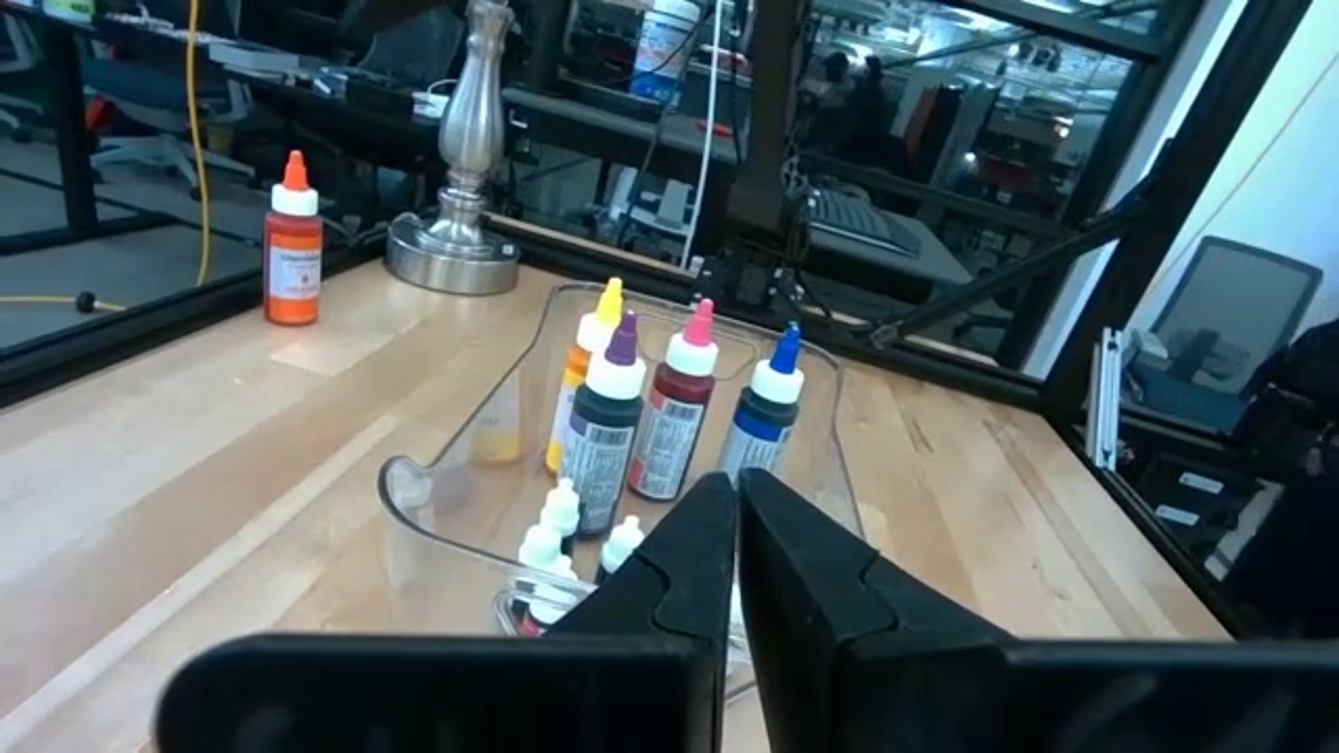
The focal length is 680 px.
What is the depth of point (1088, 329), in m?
0.704
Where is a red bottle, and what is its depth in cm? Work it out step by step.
Location: (685, 383)
Edges: (648, 498), (708, 300)
Size in the image = sqrt((708 - 648)^2 + (498 - 300)^2) = 207 px
Physical size: about 12.2 cm
Distance = focal length * physical size / size in the image = 680 * 12.2 / 207 = 40.1 cm
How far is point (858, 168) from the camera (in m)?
2.377
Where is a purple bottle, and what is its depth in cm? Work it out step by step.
Location: (607, 406)
Edges: (581, 537), (626, 313)
Size in the image = sqrt((626 - 581)^2 + (537 - 313)^2) = 228 px
Physical size: about 12.0 cm
Distance = focal length * physical size / size in the image = 680 * 12.0 / 228 = 35.8 cm
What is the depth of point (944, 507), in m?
0.495
